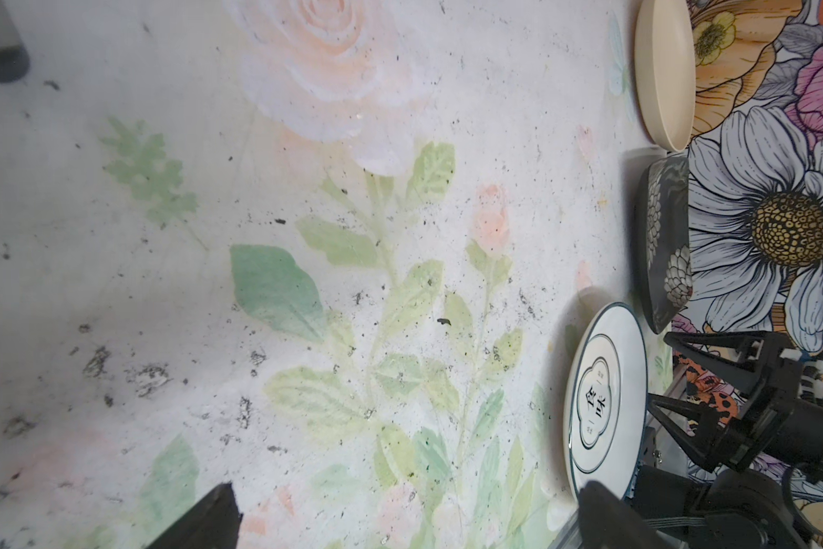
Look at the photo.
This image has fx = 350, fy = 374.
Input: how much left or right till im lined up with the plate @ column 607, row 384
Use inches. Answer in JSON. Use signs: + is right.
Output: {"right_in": 8.4}
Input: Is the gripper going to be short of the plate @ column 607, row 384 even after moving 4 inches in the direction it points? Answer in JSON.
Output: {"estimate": true}
